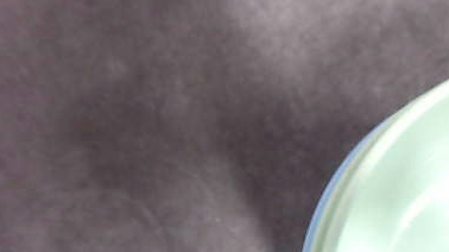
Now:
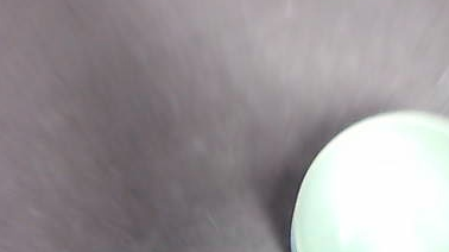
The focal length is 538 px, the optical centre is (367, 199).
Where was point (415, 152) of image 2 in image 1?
out of view
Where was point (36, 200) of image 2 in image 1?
out of view
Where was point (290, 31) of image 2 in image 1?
out of view
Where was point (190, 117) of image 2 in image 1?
[99, 16]
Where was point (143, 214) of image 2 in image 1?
[18, 210]
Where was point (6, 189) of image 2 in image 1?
out of view
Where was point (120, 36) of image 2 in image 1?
out of view
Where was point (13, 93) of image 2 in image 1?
out of view
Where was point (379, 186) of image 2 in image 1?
out of view
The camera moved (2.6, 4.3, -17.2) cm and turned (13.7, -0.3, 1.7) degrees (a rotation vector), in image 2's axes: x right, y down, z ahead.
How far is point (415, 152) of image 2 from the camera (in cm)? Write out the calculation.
In image 1: out of view, so can't triangulate
Depth ~ 35.8 cm
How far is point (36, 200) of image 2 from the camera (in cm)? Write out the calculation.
In image 1: out of view, so can't triangulate
Depth ~ 34.9 cm
